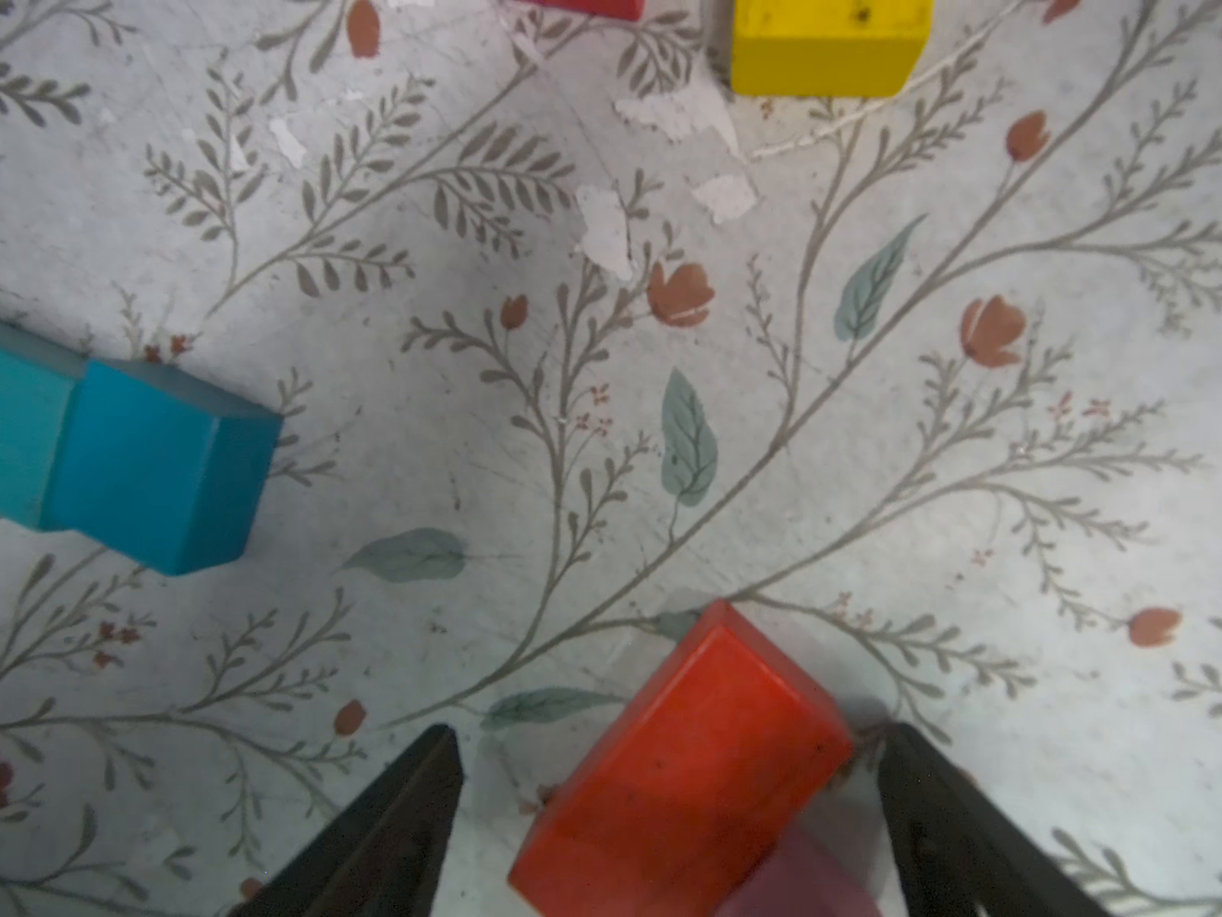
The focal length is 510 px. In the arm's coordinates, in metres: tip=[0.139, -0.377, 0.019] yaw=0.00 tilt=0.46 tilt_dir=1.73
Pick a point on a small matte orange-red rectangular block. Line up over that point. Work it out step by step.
Small matte orange-red rectangular block: pixel (685, 763)
Going straight down, the gripper lands at: (665, 748)
Offset right in the image ≈ 0.004 m
Offset up in the image ≈ 0.002 m
Image right, in the arm's axes = (cos(yaw), sin(yaw)) = (cos(0.00), sin(0.00)) = (1.000, 0.000)
Image up, in the arm's axes = (-sin(yaw), cos(yaw)) = (0.000, 1.000)
Move = offset right × image right + offset up × image up = 0.004 × (1.000, 0.000) + 0.002 × (0.000, 1.000) = (0.004, 0.002) m
Target = tip + move = (0.139, -0.377) + (0.004, 0.002) = (0.143, -0.375) m
Distance to move = √(0.004² + 0.002²) = 0.004 m
Lined up to begin with (within 0.02 m)? 0.004 < 0.02, so yes
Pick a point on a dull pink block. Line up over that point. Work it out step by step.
Dull pink block: pixel (798, 882)
Going straight down, the gripper lands at: (665, 748)
Offset right in the image ≈ 0.023 m
Offset up in the image ≈ -0.017 m
Image right, in the arm's axes = (cos(yaw), sin(yaw)) = (cos(0.00), sin(0.00)) = (1.000, 0.000)
Image up, in the arm's axes = (-sin(yaw), cos(yaw)) = (0.000, 1.000)
Move = offset right × image right + offset up × image up = 0.023 × (1.000, 0.000) + (-0.017) × (0.000, 1.000) = (0.023, -0.017) m
Target = tip + move = (0.139, -0.377) + (0.023, -0.017) = (0.162, -0.394) m
Distance to move = √(0.023² + (-0.017)²) = 0.029 m
Lined up to begin with (within 0.02 m)? 0.029 ≥ 0.02, so no
